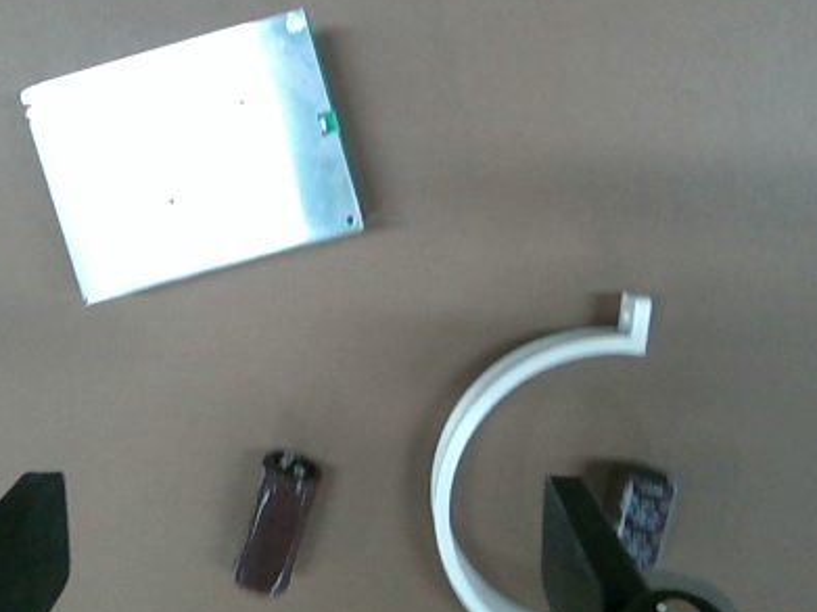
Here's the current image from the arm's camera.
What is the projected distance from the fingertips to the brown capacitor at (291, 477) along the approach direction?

21.3 centimeters.

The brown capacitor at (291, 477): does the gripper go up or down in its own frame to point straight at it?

Down.

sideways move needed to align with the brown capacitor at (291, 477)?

2.0 centimeters to the left.

